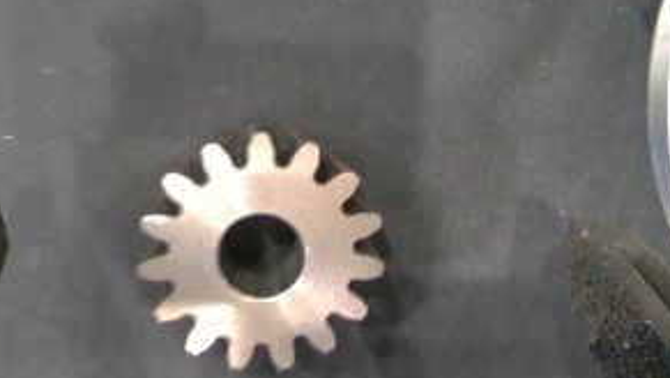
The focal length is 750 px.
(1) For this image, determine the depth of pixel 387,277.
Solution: about 15.9 cm
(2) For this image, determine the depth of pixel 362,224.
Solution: about 12.9 cm
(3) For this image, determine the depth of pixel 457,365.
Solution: about 16.5 cm
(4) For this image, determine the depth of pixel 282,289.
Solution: about 13.6 cm
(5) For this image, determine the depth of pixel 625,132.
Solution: about 16.0 cm
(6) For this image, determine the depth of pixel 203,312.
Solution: about 13.3 cm
